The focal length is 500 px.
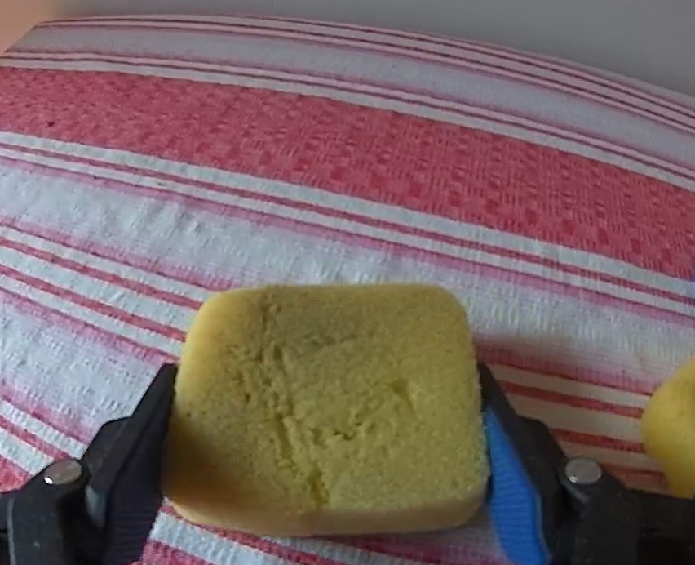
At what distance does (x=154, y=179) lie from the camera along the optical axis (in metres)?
0.162

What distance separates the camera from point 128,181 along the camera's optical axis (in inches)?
6.36

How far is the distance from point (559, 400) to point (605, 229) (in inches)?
2.66

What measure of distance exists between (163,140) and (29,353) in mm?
94

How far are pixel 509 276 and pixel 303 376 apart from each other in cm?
7.5

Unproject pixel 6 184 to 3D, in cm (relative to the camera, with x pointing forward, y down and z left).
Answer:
(16.1, -3.7, 13.4)

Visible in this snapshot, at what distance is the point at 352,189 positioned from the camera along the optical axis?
0.162 metres

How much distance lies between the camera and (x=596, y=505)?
0.070m

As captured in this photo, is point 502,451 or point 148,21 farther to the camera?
point 148,21

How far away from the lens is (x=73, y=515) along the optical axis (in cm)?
6.7

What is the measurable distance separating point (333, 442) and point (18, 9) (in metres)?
0.362

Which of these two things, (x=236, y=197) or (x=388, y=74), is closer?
(x=236, y=197)

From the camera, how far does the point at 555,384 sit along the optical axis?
0.124m

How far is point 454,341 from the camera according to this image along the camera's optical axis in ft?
0.345

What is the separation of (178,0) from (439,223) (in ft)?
0.711

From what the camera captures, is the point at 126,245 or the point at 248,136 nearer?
the point at 126,245

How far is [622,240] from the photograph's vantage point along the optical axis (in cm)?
15.3

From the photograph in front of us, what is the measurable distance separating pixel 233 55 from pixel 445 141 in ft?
0.355

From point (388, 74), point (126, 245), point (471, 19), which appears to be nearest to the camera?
point (126, 245)

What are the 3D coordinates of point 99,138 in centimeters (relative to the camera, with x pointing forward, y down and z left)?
(17.5, -5.6, 9.8)

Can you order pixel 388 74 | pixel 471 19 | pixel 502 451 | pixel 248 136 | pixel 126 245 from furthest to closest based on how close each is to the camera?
pixel 471 19
pixel 388 74
pixel 248 136
pixel 126 245
pixel 502 451

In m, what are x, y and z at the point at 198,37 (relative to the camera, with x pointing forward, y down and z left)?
(0.220, -0.122, 0.074)

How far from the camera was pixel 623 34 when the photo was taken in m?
0.212
